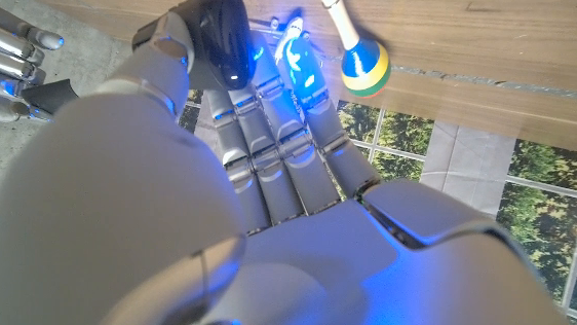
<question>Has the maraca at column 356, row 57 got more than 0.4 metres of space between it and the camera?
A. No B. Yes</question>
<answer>A.</answer>
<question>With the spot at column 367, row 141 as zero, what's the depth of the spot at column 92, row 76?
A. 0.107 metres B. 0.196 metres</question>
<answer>A.</answer>
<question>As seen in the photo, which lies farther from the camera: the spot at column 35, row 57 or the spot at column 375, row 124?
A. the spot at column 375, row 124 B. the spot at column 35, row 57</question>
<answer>A.</answer>
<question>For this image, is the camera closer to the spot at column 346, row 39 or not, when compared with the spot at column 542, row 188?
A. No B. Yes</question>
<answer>B.</answer>
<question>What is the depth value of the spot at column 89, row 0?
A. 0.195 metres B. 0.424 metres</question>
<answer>B.</answer>
